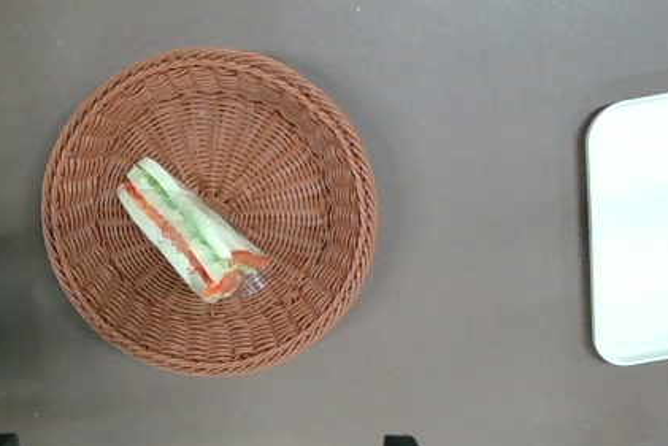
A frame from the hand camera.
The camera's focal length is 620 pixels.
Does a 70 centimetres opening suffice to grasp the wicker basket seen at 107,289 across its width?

yes

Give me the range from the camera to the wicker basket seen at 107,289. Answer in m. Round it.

It's about 0.58 metres away.

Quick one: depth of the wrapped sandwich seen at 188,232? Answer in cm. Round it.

Roughly 50 centimetres.

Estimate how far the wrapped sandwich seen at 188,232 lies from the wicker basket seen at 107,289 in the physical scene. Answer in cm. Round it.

approx 13 centimetres

